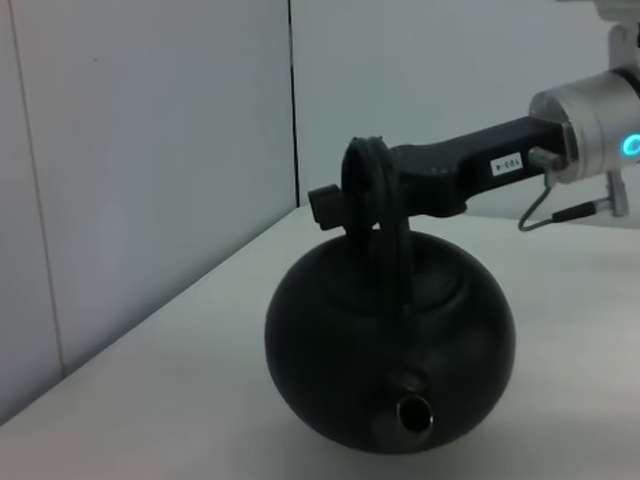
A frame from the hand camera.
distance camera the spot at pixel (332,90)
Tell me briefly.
Somewhere near 0.899 metres.

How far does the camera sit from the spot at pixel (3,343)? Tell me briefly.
The spot at pixel (3,343) sits about 0.537 metres away.

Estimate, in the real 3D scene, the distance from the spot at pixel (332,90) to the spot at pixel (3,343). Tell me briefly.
Approximately 0.481 metres.

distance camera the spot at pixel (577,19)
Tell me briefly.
Maybe 0.786 metres.

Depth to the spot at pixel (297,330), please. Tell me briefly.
0.422 metres, roughly.

